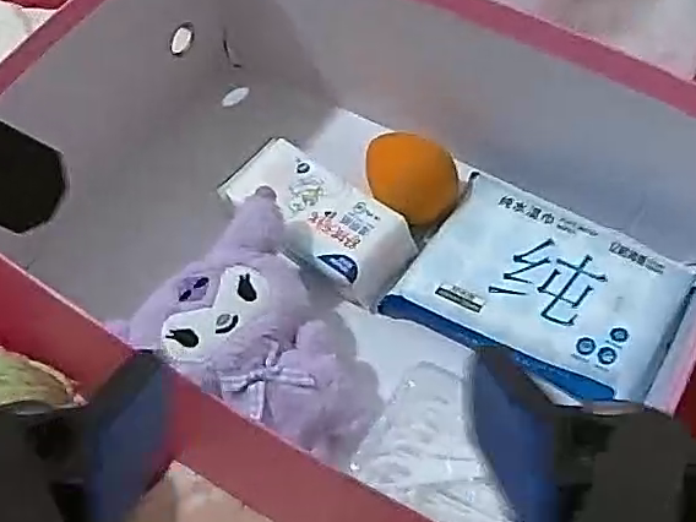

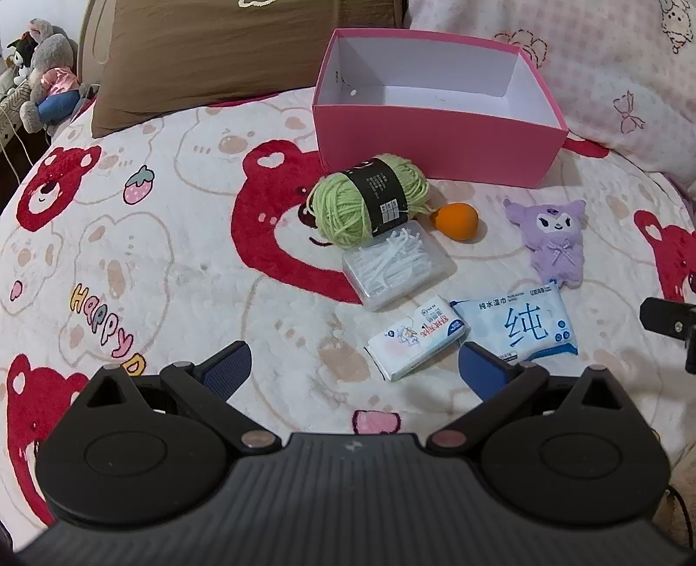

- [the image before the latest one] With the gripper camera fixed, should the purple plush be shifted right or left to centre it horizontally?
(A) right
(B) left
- A
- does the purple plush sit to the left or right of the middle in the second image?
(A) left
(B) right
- B
